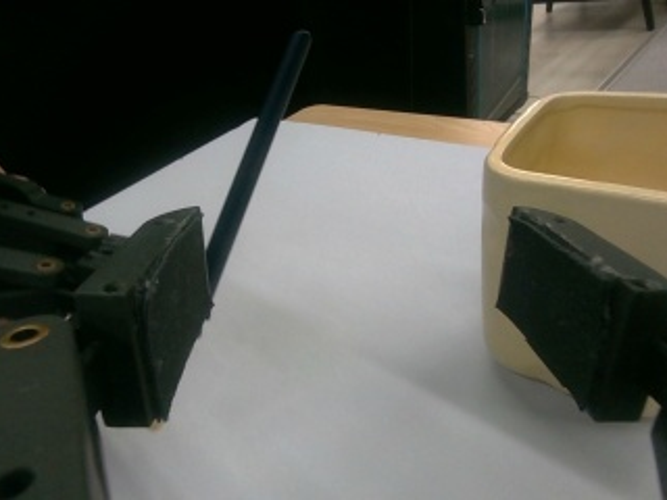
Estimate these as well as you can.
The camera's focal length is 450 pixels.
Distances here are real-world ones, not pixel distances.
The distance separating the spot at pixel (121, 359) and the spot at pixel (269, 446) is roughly 167mm.
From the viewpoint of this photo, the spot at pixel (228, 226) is 136mm away.
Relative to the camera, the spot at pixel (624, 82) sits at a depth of 2179mm.
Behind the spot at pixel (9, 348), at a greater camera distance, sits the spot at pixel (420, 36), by 1296mm.
